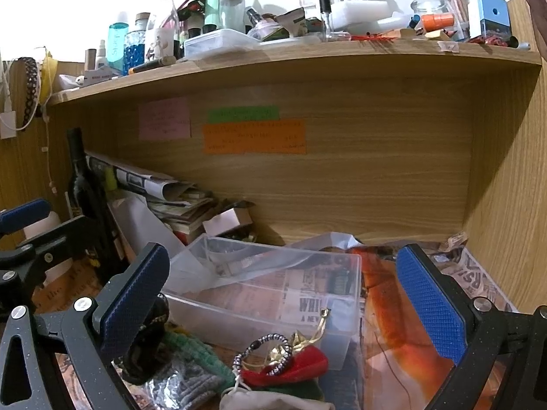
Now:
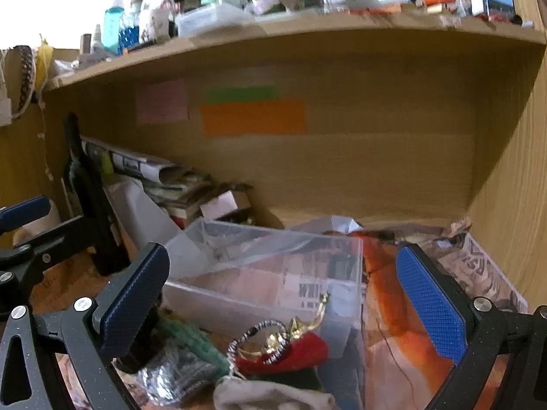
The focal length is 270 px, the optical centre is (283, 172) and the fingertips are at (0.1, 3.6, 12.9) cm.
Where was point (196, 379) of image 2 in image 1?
[202, 390]
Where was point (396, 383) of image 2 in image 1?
[393, 393]
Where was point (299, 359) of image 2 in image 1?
[301, 371]
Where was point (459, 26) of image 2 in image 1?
[457, 51]
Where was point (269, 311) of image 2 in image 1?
[271, 325]
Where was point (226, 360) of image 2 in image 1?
[231, 372]
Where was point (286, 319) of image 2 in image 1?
[288, 333]
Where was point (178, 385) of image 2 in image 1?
[185, 396]
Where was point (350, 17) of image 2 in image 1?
[351, 44]
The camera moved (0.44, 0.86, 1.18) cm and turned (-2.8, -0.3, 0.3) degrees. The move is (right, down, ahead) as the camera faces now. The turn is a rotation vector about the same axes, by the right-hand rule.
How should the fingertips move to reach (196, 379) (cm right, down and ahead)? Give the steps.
Same point in image 1: (202, 390)
Lens distortion: large, but it has little effect on this depth
Without the rotation = (202, 390) rotated by (2.8, 0.3, -0.3) degrees = (208, 369)
Shift in x = 208 - 196 = 12 px
Pixels from centre = 208 - 283 = -75 px
Depth = (focal length * move right - pixels from centre * move ahead) / shift = (270 * 0.44 - (-75) * 1.18) / 12 = (118.8 - (-88.5)) / 12 = 207.3 / 12 = 17.3 cm
Right of the camera: about -7.5 cm
Down from the camera: about 17.9 cm
Offset = (right, down, depth) - fingertips = (-7.5, 17.9, 17.3) - (0.1, 3.6, 12.9) = (-7.6, 14.3, 4.4) cm
Between the fingers? no
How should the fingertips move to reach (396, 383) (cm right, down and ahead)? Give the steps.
Same point in image 1: (393, 393)
Lens distortion: too large to triangulate
Depth: about 18.7 cm
Right of the camera: about 11.1 cm
Down from the camera: about 20.8 cm
Offset = (right, down, depth) - fingertips = (11.1, 20.8, 18.7) - (0.1, 3.6, 12.9) = (11.0, 17.2, 5.8) cm
Between the fingers? no
